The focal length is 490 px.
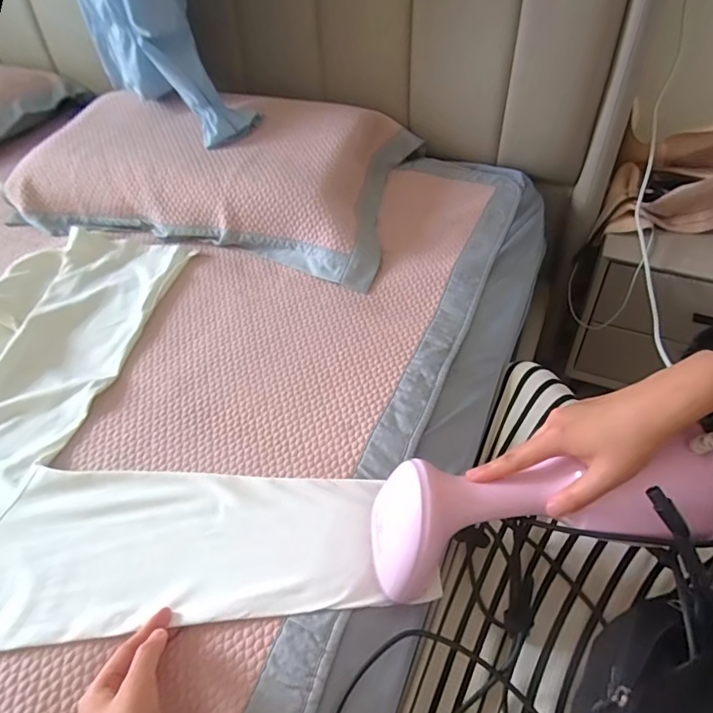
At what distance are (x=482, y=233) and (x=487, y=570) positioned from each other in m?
0.509

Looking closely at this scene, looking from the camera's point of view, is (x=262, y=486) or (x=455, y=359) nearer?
(x=262, y=486)

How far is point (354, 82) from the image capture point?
3.264 ft

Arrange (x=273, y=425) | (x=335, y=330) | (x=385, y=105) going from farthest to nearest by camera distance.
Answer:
(x=385, y=105) > (x=335, y=330) > (x=273, y=425)

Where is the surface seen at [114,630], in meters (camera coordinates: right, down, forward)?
(-0.207, 0.236, 0.438)

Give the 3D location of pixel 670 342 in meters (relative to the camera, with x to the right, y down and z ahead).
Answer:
(0.605, -0.027, 0.886)

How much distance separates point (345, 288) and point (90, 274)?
0.384m

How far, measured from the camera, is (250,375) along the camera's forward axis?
2.052ft

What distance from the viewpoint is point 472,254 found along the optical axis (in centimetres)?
73.2

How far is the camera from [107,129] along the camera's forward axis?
860 millimetres

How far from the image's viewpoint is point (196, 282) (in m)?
0.750

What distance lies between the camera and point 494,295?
2.325ft

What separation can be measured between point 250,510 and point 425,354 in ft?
0.909

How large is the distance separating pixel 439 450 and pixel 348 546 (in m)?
0.151

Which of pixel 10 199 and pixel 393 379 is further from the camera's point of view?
pixel 10 199

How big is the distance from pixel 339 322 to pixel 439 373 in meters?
0.166

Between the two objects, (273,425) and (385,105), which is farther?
(385,105)

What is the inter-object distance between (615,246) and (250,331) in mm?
640

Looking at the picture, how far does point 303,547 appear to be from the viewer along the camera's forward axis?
471 mm

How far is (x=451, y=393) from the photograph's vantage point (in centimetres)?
58.9

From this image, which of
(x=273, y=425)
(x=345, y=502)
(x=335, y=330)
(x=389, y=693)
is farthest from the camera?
(x=335, y=330)

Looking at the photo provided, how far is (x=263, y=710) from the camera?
15.29 inches

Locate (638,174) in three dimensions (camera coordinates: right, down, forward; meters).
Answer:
(0.499, -0.321, 0.818)
